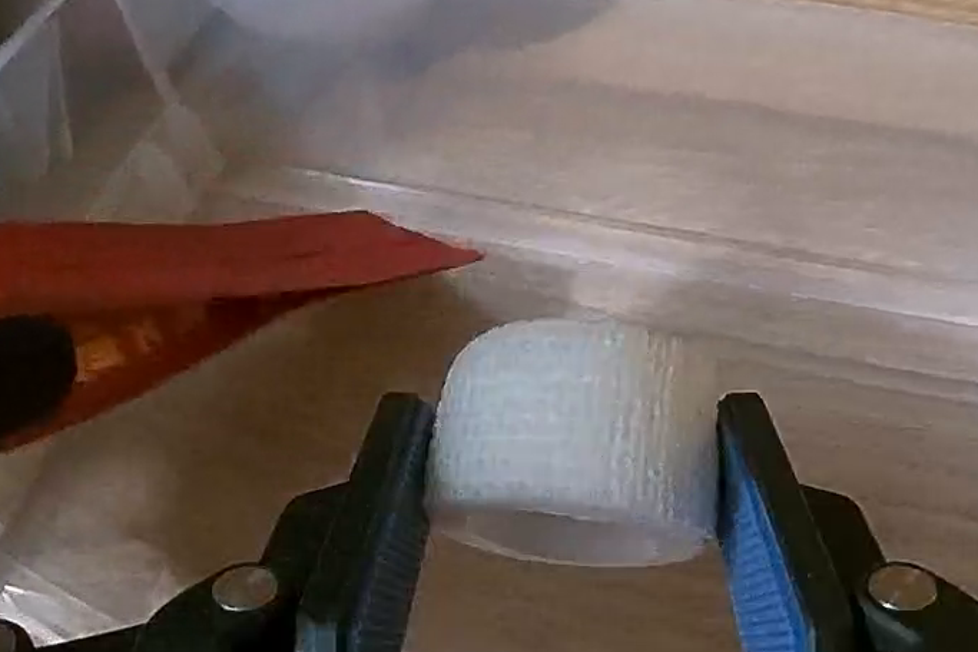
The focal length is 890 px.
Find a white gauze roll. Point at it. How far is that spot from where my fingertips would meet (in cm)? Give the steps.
Where the fingertips would meet: pixel (570, 445), depth: about 12.9 cm
White gauze roll: pixel (574, 432), depth: about 10.0 cm
Ahead = object depth - fingertip depth = 10.0 - 12.9 = -2.9 cm
Right of the fingertips: about 0.0 cm
Down from the fingertips: about -1.0 cm
Straight-line distance = sqrt(ahead^2 + right^2 + down^2) = sqrt((-2.9)^2 + 0.0^2 + (-1.0)^2) = 3.1 cm
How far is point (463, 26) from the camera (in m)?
0.19
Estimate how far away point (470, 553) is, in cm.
17.5
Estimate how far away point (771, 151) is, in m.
0.19
